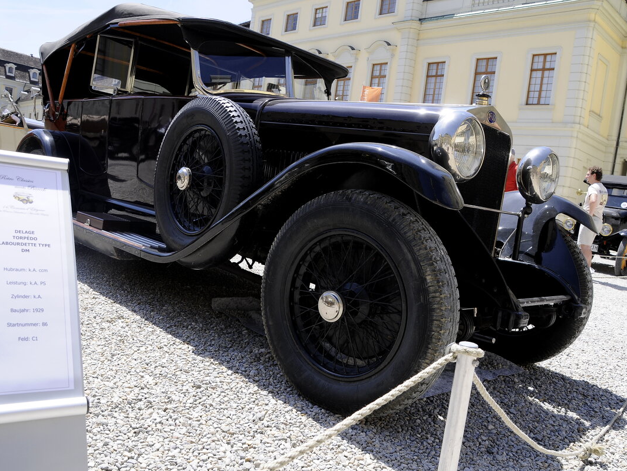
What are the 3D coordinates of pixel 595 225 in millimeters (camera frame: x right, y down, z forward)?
(1737, -64, 3125)

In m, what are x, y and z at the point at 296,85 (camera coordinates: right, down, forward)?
(-0.14, -1.22, 4.16)

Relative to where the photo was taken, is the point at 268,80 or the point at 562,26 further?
the point at 562,26

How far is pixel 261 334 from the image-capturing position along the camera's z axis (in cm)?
320

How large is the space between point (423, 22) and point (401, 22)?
915mm

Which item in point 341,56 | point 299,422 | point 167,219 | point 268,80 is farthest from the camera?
point 341,56

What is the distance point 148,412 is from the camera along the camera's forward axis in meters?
2.09

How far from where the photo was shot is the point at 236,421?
2.09 m

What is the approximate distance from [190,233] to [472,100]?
1741 centimetres

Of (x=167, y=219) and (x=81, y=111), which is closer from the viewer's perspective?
(x=167, y=219)

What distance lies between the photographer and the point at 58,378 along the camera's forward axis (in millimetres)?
1340

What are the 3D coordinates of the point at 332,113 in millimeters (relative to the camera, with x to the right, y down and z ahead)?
(107, -708, 2937)

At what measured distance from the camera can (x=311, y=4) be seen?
79.4 ft

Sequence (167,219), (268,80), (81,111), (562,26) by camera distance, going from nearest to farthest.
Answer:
(167,219) → (268,80) → (81,111) → (562,26)

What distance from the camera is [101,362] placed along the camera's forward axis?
2552 millimetres

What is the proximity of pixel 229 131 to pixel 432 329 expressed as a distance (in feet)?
5.38

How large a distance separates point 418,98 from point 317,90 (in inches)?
680

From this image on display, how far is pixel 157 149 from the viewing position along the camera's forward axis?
400 cm

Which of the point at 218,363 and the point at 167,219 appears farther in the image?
the point at 167,219

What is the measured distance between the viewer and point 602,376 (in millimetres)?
3449

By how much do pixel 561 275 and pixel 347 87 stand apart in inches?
826

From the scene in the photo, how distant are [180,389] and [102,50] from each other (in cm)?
348

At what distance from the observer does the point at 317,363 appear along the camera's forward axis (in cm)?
236
